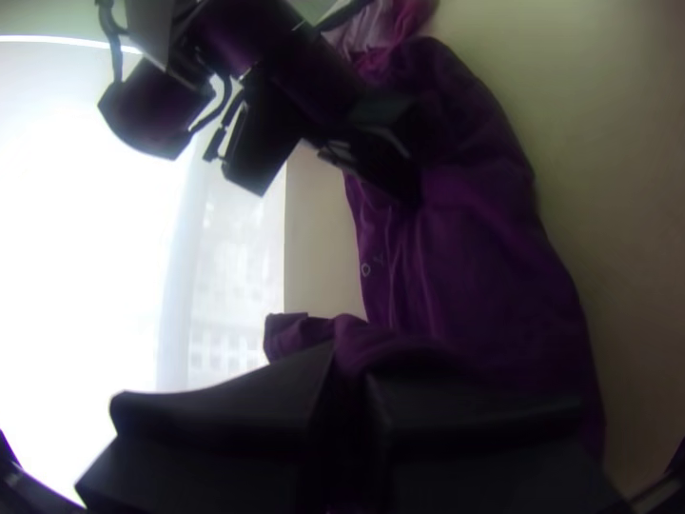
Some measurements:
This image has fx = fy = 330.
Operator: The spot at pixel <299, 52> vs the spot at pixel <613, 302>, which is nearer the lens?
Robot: the spot at pixel <613, 302>
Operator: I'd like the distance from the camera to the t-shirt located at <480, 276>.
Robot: ~17 centimeters
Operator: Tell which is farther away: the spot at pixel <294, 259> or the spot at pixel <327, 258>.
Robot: the spot at pixel <294, 259>
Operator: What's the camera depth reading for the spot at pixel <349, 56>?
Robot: ~38 centimeters
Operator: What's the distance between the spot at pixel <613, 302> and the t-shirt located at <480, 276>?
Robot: ~8 centimeters
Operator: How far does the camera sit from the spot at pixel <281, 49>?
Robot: ~15 centimeters
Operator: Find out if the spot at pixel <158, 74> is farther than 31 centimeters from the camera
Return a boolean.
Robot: false
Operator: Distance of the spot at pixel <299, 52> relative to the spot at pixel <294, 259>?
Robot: ~36 centimeters
